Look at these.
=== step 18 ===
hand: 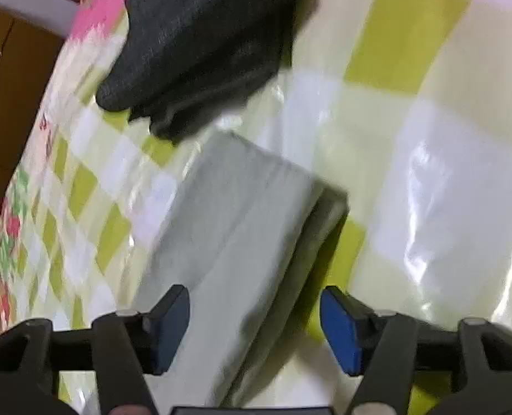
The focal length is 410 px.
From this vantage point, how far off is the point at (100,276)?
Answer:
I'd estimate 345 millimeters.
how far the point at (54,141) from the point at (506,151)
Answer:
My estimate is 593 millimeters.
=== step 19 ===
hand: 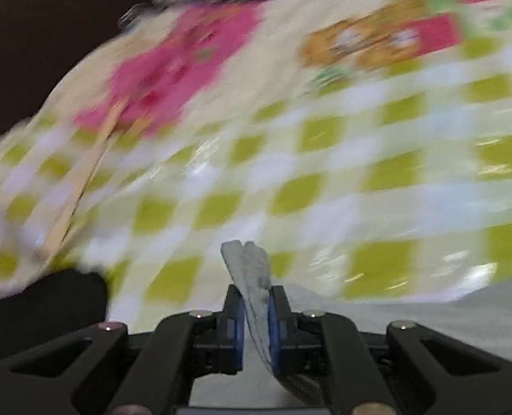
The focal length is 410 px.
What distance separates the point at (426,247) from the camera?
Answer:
Somewhere near 298 millimeters.
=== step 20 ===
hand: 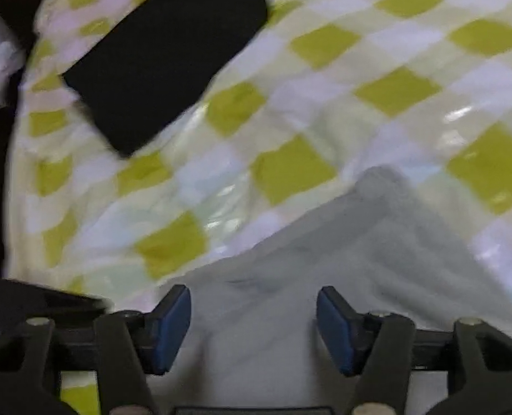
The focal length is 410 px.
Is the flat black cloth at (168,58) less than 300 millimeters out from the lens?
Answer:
no
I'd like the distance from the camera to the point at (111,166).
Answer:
Roughly 425 millimeters from the viewpoint.
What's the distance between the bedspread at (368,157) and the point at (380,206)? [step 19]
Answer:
Somewhere around 86 millimeters.
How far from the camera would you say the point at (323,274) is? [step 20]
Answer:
Approximately 220 millimeters.
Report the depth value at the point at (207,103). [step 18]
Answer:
It's roughly 298 millimeters from the lens.
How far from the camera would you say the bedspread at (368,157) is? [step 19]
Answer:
Maybe 419 millimeters.
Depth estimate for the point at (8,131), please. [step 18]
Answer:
About 2030 millimeters.
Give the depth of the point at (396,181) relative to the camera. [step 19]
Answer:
Roughly 366 millimeters from the viewpoint.
